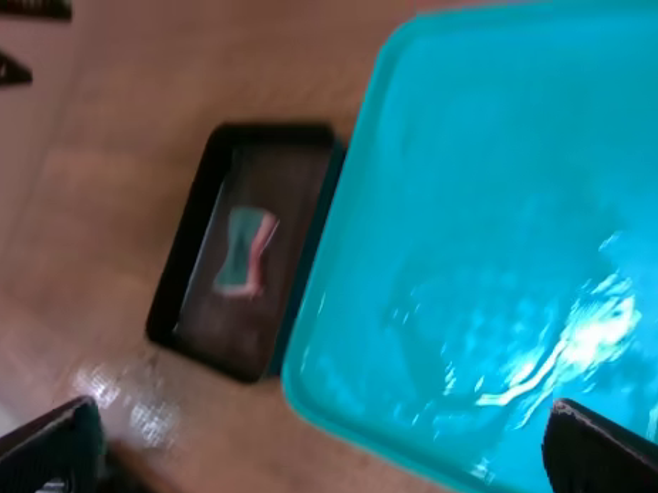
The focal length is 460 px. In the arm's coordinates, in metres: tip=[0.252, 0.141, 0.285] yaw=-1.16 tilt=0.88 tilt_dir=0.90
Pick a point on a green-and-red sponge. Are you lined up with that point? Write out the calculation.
Green-and-red sponge: at (243, 255)
Spot straight below the gripper: (521, 412)
Gap right in the picture ≈ -0.259 m
Gap up in the picture ≈ 0.160 m
Picture right, in the arm's axes = (cos(yaw), sin(yaw)) = (cos(-1.16), sin(-1.16)) = (0.399, -0.917)
Picture up, in the arm's axes = (-sin(yaw), cos(yaw)) = (0.917, 0.399)
Move = gap right × picture right + gap up × picture up = -0.259 × (0.399, -0.917) + 0.160 × (0.917, 0.399) = (0.043, 0.301) m
Target = tip + move = (0.252, 0.141) + (0.043, 0.301) = (0.295, 0.442) m
Length of the move = √(0.043² + 0.301²) = 0.304 m
Lined up (within 0.02 m)? 0.304 ≥ 0.02, so no
